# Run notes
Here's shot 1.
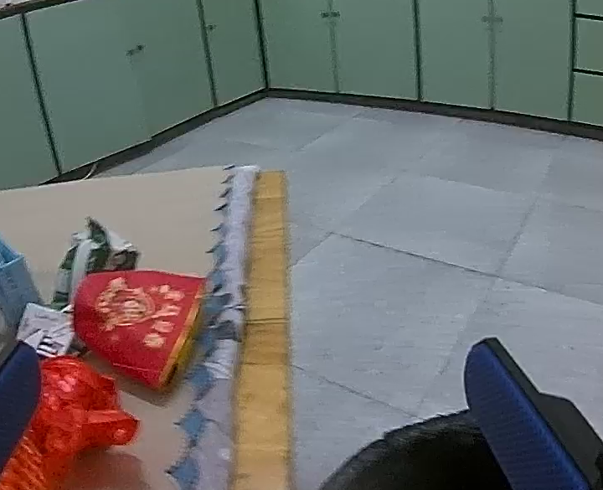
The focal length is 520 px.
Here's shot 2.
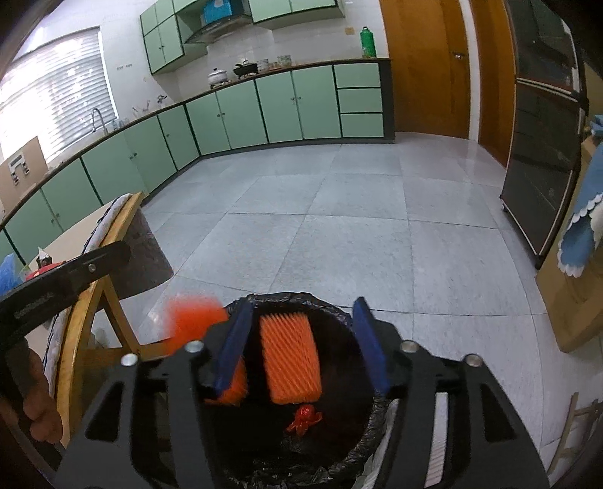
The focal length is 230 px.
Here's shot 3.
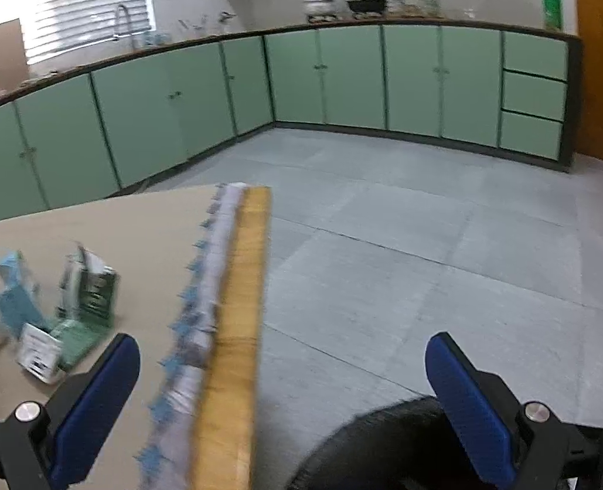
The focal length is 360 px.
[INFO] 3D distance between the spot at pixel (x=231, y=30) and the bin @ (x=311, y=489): 3141 mm
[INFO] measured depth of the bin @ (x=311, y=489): 340 mm
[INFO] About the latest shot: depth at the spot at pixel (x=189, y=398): 205 mm
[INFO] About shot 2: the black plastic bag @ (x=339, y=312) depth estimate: 349 mm
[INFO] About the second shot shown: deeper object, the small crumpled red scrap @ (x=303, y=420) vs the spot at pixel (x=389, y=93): the spot at pixel (x=389, y=93)
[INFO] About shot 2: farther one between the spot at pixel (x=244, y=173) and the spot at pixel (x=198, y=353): the spot at pixel (x=244, y=173)
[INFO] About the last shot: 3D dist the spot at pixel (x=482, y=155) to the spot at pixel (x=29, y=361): 2159 mm
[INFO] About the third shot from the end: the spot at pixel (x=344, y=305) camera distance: 1180 mm
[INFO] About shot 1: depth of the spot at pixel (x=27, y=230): 512 mm
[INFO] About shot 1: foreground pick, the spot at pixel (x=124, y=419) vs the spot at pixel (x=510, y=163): the spot at pixel (x=124, y=419)
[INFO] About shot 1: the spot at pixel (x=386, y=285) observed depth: 1223 mm
